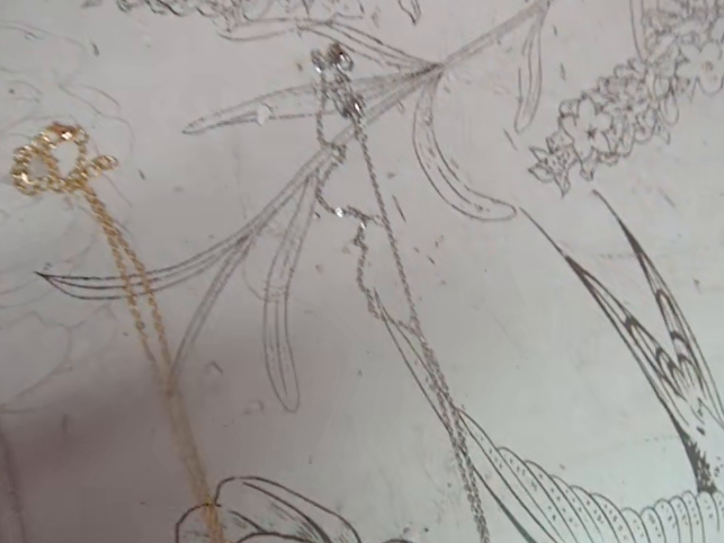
What's the depth of the surface at (359, 117) in this frame, in inches?
About 9.3in from the camera.
I need to know: is the surface at (604, 314) over 7.3in from the camera?
yes
Could you work out the distance between the surface at (104, 153) and the surface at (604, 314), in inches?
Straight line: 6.2in.
What's the straight distance from the surface at (277, 278) over to the surface at (405, 447), in inches?
I get 2.3in.
Give me the range from the camera to the surface at (104, 153). Use inches.
8.7in, roughly.
Estimate the camera's range to the surface at (405, 447). Use inches.
8.5in, roughly.
what is distance of the surface at (300, 272) to the camera
Use inches.
Approximately 8.8in.
